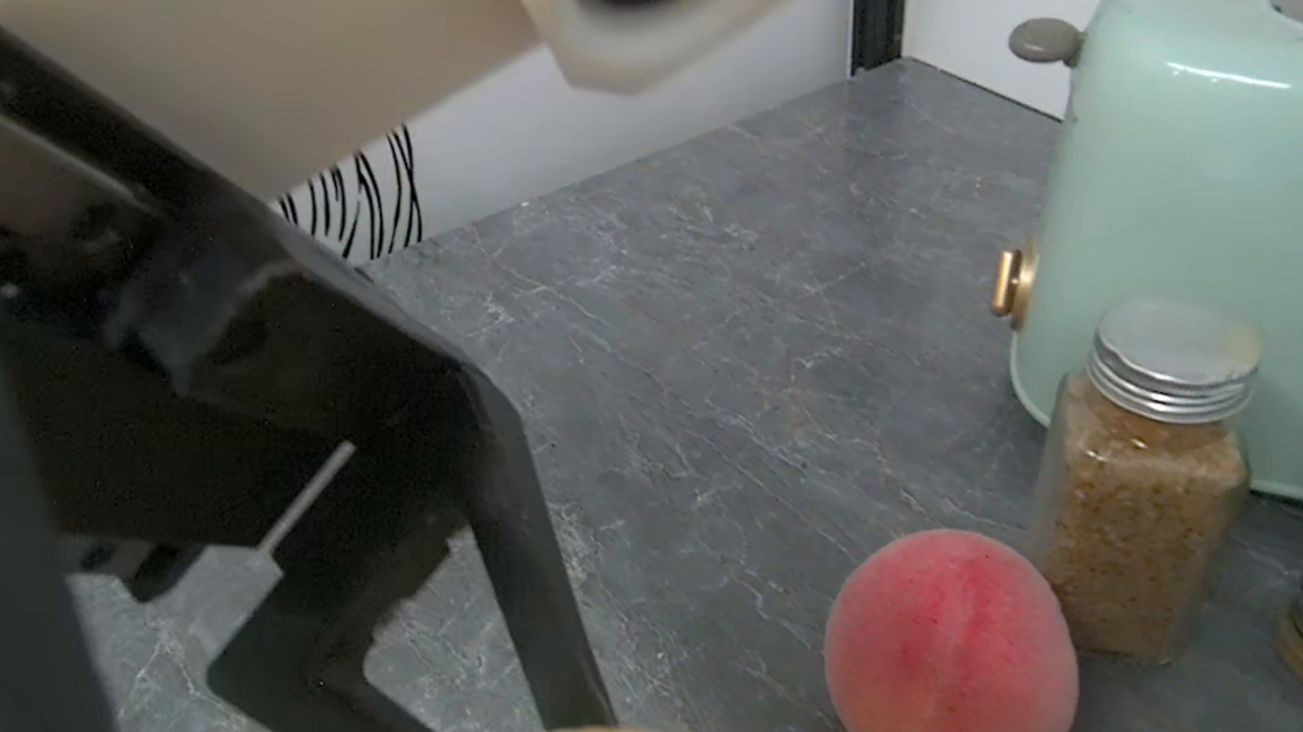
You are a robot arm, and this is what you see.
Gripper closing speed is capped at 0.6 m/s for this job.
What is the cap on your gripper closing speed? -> 0.6 m/s
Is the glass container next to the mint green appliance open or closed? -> It is closed, with its lid on.
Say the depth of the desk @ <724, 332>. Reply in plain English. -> The desk @ <724, 332> sits 0.495 m from the camera.
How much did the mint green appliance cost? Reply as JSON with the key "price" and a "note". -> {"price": null, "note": "I can't tell the price from the photo"}
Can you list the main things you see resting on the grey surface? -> A peach, a glass jar and a mint green appliance
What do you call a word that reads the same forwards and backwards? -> It is called a palindrome.
